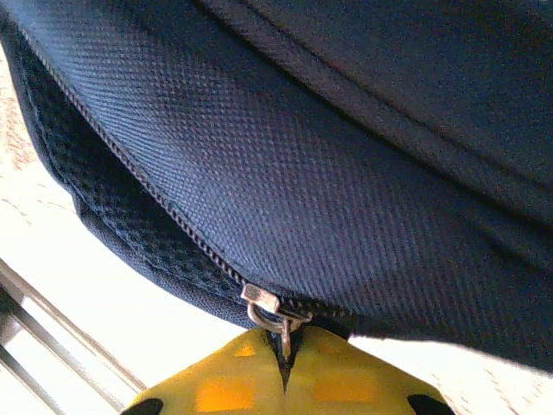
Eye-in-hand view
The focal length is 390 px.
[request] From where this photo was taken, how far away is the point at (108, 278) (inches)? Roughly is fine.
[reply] Around 8 inches.
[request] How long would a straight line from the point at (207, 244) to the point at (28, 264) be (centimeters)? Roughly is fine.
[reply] Around 19 centimeters.
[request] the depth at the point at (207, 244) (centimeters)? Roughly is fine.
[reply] Around 9 centimeters.
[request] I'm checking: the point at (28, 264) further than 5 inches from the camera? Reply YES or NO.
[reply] YES.
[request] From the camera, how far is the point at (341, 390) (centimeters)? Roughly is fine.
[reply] Around 7 centimeters.
